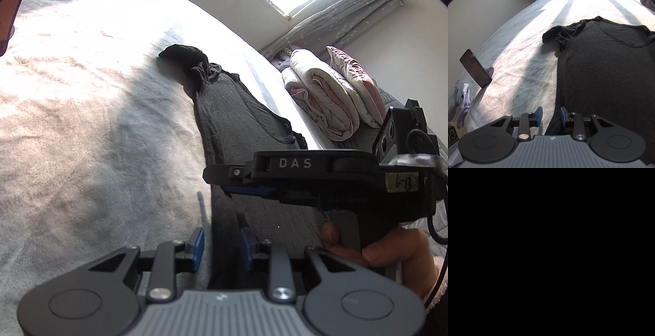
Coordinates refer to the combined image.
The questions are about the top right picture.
Operator: How much farther away does pixel (489,14) sit than pixel (492,126)?
A: 67.5 centimeters B: 97.5 centimeters
Robot: B
Operator: So how far away from us is the black T-shirt seen at (609,77) in this picture?
A: 48.4 centimeters B: 16.0 centimeters C: 27.9 centimeters
Robot: B
Operator: I need to know: is pixel (565,77) over 10 centimeters from the camera?
A: Yes B: No
Robot: A
Operator: please estimate depth for pixel (607,17)
A: 41.2 centimeters B: 26.8 centimeters
Robot: B
Operator: Tell me the distance from the viewpoint to pixel (545,79).
A: 21.7 centimeters B: 12.5 centimeters
Robot: A
Operator: Pixel (616,68): more than 10 centimeters from the lens or not?
A: Yes B: No
Robot: A
Operator: Camera-to-pixel (614,128) range?
A: 3.2 centimeters B: 6.2 centimeters C: 1.7 centimeters D: 0.9 centimeters
Robot: B
